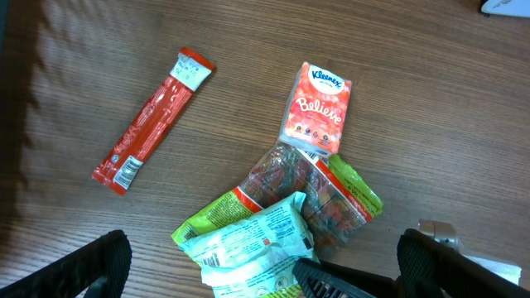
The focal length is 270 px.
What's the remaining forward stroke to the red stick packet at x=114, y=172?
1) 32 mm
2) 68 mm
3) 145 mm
3)
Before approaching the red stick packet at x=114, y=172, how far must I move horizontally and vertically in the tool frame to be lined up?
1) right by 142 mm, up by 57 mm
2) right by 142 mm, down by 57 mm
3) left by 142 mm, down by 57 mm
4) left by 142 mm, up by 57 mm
3)
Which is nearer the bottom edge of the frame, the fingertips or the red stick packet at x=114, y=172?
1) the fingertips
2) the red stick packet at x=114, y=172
1)
